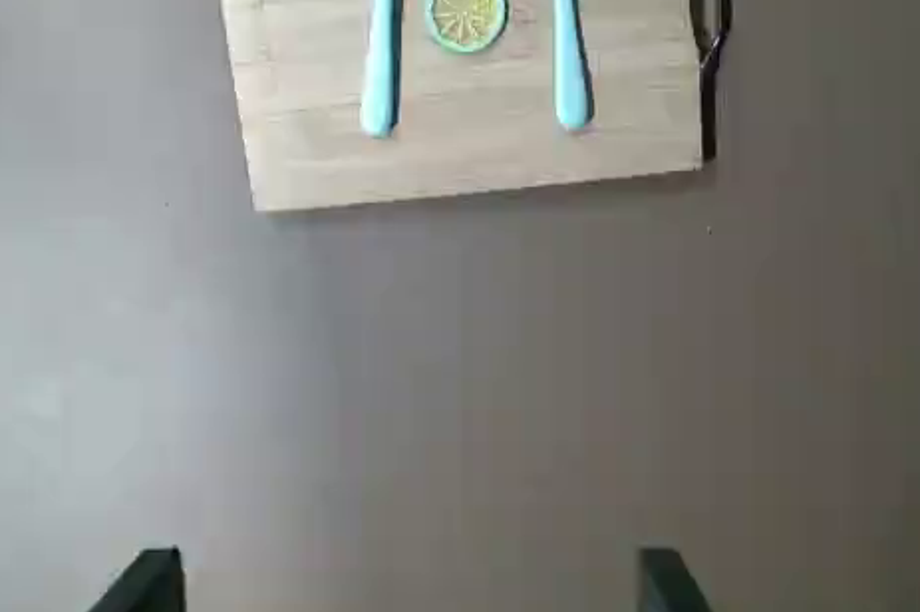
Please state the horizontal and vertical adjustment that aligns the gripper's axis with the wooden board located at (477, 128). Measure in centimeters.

Right: 2.0 centimeters; up: 12.1 centimeters.

